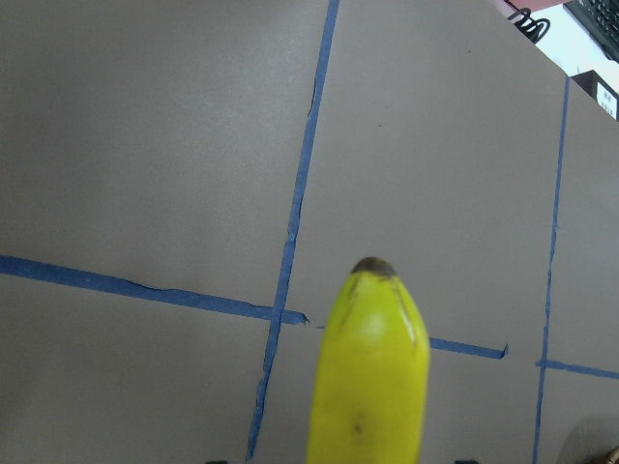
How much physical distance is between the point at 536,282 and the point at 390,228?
259 mm

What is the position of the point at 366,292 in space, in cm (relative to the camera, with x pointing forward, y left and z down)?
(14.1, -1.8, 1.8)

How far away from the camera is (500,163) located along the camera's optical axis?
52.3 cm

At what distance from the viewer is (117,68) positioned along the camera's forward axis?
0.928 ft

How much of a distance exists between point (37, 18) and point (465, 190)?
403 mm

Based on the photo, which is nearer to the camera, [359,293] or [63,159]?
[359,293]

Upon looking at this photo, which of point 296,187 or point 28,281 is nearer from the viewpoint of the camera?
point 28,281

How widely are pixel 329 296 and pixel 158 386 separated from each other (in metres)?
0.148

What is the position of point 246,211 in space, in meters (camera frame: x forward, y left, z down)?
(0.330, 0.047, -0.017)

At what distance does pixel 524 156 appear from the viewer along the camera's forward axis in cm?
55.5

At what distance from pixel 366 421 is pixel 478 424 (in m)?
0.418

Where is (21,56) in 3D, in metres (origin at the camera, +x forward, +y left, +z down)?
(0.253, 0.163, -0.101)

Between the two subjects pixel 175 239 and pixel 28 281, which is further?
pixel 175 239

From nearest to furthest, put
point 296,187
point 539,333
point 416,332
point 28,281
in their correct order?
1. point 416,332
2. point 28,281
3. point 296,187
4. point 539,333

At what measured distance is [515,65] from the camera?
553 millimetres

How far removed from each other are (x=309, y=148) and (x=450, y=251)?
0.196 metres

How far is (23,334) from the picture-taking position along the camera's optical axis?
24.7 cm

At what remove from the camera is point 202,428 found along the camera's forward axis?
30.4 centimetres

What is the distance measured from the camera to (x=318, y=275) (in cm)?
36.5

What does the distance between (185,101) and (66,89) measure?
0.073m

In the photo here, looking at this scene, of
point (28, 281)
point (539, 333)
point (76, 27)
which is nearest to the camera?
point (28, 281)

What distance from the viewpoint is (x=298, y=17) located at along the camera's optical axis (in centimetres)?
36.6

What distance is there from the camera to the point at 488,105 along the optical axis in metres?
0.516
